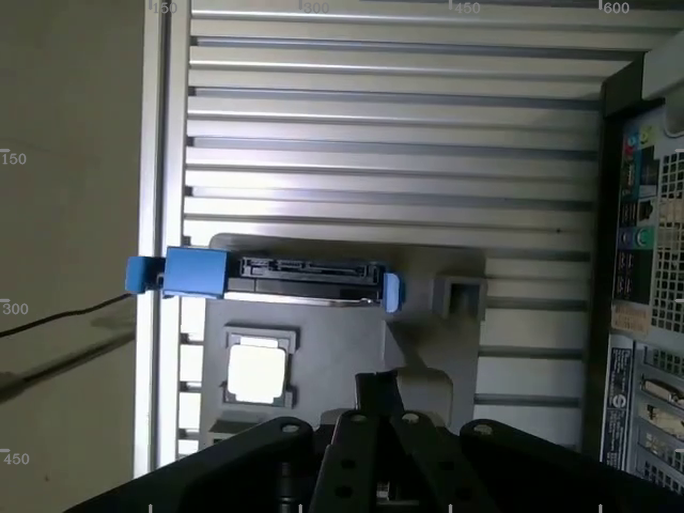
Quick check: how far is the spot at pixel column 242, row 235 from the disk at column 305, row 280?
168 millimeters.
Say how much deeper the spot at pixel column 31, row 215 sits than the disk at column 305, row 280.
998 millimeters.
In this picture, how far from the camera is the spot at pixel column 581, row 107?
327 millimeters.
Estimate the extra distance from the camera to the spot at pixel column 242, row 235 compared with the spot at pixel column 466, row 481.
253 millimeters.
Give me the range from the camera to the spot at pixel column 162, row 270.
194 millimeters.
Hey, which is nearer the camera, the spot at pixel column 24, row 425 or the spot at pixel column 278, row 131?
The spot at pixel column 278, row 131.
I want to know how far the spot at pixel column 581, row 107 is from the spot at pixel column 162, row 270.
325 millimeters.
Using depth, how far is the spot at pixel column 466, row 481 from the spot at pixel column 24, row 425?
1496 millimeters.
